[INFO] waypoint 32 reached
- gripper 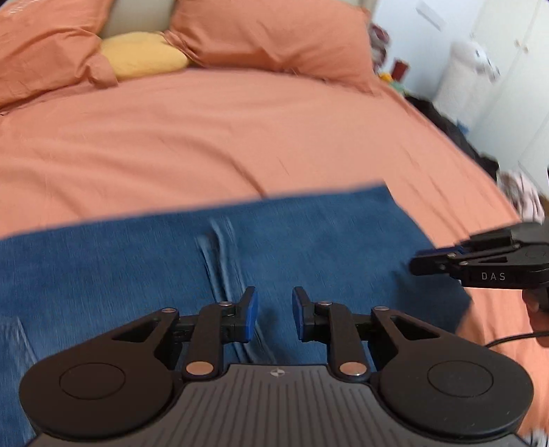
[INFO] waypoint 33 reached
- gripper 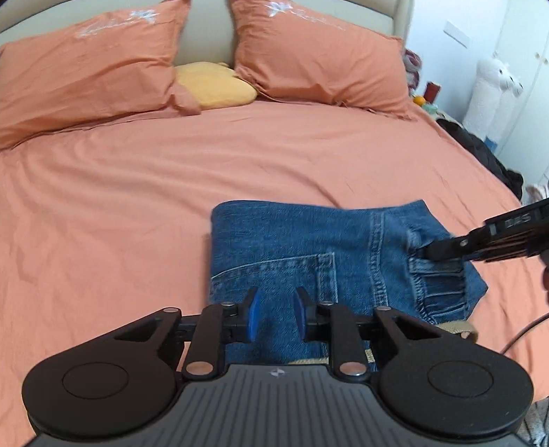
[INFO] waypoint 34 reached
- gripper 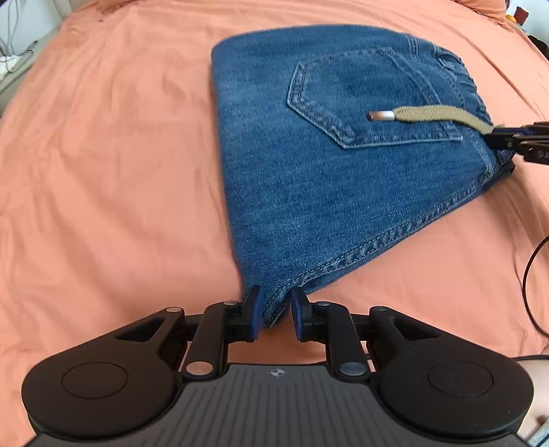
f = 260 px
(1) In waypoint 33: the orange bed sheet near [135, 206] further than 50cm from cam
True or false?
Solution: false
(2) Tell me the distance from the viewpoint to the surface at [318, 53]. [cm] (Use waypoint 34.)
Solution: approximately 16.8cm
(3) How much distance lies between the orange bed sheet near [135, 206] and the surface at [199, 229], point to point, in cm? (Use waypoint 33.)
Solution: approximately 11.8cm
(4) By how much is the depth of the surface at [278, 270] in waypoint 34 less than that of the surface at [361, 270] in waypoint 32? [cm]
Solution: 9.8cm
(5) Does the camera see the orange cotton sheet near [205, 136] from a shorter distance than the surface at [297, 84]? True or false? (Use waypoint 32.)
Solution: true
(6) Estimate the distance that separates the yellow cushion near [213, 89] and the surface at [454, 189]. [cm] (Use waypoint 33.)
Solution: approximately 69.2cm
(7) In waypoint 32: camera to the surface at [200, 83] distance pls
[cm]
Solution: approximately 49.2cm
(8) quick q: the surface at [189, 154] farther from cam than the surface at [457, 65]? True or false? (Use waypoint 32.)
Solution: false
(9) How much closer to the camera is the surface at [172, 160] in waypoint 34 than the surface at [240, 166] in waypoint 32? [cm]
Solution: 17.2cm
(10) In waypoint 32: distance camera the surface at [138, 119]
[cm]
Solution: approximately 36.3cm
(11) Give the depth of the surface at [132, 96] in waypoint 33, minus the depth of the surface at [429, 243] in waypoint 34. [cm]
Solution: 36.5cm
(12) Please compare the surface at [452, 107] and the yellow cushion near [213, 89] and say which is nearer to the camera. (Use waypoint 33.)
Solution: the yellow cushion near [213, 89]
